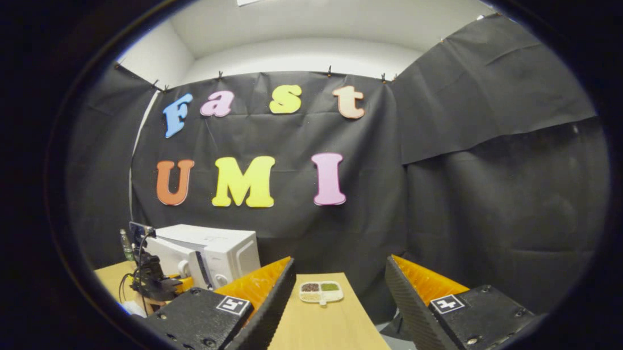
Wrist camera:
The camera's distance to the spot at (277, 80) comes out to one hundred eight centimetres.
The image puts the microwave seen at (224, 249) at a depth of forty-five centimetres.
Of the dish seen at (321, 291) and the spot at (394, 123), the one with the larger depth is the spot at (394, 123).
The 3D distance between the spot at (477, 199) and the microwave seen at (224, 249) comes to ninety-two centimetres.
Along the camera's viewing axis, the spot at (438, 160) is seventy-two centimetres out.
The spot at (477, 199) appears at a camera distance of forty-eight centimetres.
